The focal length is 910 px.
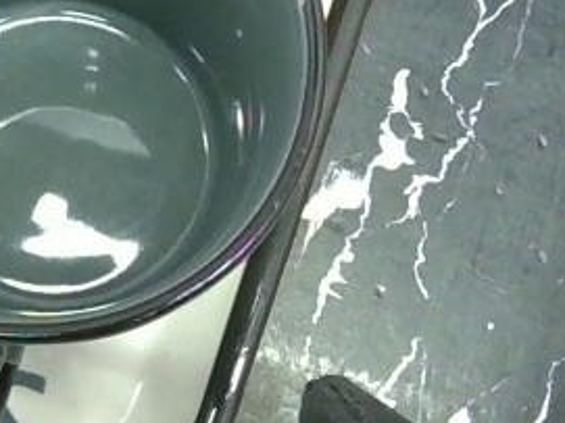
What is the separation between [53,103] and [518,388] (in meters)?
0.143

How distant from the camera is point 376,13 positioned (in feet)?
0.812

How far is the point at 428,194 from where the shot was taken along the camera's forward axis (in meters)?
0.243

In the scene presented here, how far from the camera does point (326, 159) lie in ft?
0.783

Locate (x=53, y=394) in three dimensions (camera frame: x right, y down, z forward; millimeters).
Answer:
(-55, 44, 210)

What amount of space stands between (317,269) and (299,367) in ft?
0.083

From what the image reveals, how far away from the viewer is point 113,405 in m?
0.211

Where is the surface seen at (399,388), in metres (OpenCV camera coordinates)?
(0.028, 0.045, 0.233)

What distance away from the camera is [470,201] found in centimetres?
24.5

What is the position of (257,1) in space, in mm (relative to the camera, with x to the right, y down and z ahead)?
(-5, -33, 149)

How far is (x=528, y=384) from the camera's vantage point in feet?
0.788

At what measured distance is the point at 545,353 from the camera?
9.54 inches

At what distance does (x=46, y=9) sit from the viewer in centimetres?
16.3

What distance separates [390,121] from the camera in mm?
244

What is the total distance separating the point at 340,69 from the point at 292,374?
3.09 inches
